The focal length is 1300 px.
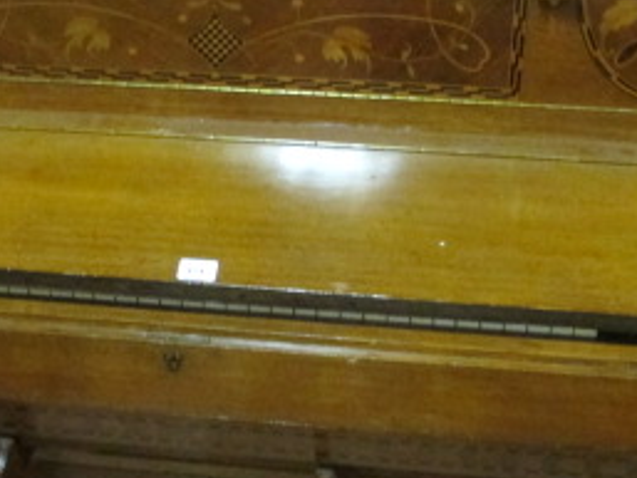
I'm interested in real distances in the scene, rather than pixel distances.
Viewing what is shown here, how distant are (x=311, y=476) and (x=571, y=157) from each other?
476 mm

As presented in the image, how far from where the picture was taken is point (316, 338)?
50.5 inches

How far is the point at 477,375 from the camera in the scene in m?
1.26

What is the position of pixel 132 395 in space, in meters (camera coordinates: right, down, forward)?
(-0.19, 0.16, 1.32)

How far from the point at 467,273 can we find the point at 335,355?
0.50 ft

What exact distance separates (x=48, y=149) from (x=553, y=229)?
0.56 meters

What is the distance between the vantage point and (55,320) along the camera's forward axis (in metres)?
1.31

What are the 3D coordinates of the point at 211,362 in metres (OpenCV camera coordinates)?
(-0.11, 0.12, 1.29)

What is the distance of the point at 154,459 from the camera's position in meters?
1.55

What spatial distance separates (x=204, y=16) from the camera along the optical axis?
4.74 ft

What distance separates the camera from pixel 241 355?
50.6 inches

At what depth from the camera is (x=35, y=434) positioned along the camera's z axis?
1509 mm

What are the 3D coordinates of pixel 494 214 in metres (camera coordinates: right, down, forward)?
(0.18, -0.03, 1.34)

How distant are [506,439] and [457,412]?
0.06 m

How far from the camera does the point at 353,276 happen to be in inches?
50.7

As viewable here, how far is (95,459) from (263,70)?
1.69 ft

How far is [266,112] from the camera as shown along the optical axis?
1.46m

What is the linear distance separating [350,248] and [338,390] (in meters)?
0.14
